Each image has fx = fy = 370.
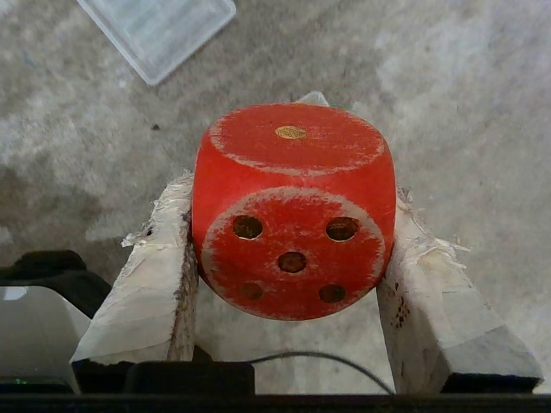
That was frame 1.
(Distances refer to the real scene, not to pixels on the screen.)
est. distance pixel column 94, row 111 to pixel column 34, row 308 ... 35.5 centimetres.
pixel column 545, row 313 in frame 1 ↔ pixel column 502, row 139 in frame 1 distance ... 29.1 centimetres.
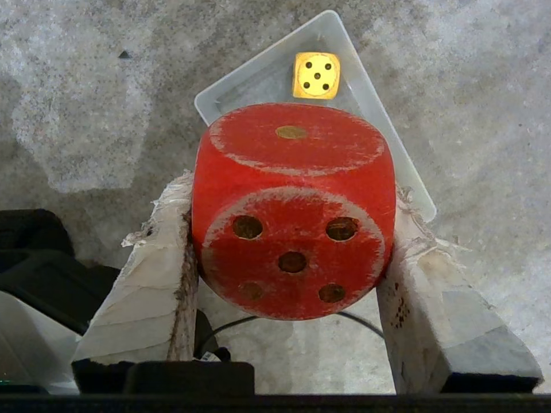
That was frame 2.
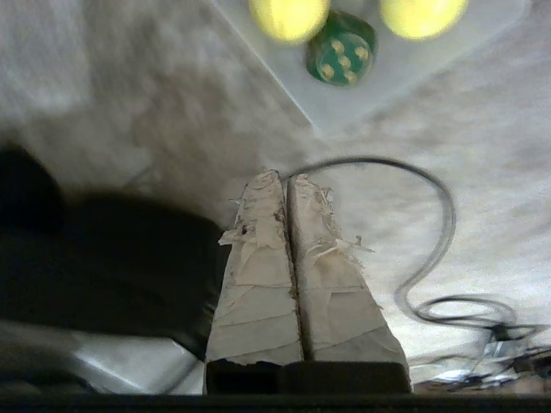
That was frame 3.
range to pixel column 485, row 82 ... 41.5 centimetres.
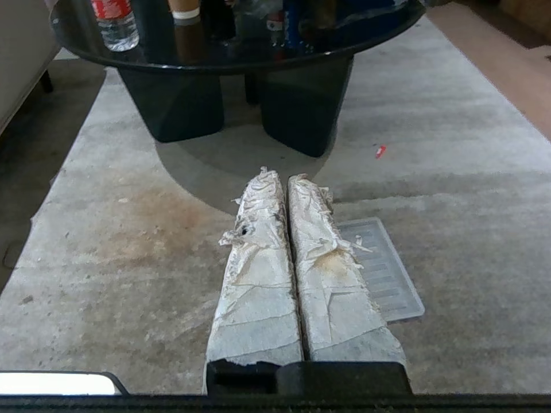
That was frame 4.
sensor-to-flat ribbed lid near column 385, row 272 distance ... 85.5 centimetres.
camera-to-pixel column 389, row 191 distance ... 104.2 centimetres.
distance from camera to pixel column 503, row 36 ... 172.6 centimetres.
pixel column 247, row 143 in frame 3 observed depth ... 44.6 centimetres.
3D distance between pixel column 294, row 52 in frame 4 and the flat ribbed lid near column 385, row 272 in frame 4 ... 51.3 centimetres.
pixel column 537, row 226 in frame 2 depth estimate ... 55.4 centimetres.
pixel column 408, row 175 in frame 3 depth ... 50.9 centimetres.
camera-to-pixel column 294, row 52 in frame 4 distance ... 67.6 centimetres.
